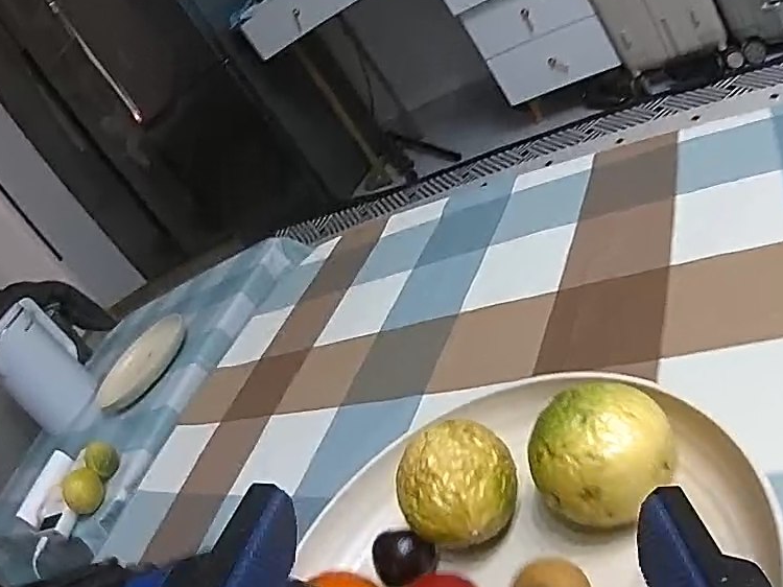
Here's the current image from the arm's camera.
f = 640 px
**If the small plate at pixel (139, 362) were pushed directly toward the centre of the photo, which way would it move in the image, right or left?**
right

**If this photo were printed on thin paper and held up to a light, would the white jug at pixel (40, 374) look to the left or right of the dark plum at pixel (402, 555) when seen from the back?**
right

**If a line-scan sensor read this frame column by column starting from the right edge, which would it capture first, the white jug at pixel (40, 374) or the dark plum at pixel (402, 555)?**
the dark plum

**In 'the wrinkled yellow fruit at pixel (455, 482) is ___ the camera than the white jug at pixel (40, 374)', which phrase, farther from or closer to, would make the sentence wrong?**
farther from

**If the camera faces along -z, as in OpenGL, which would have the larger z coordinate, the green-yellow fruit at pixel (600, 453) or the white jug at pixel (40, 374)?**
the green-yellow fruit

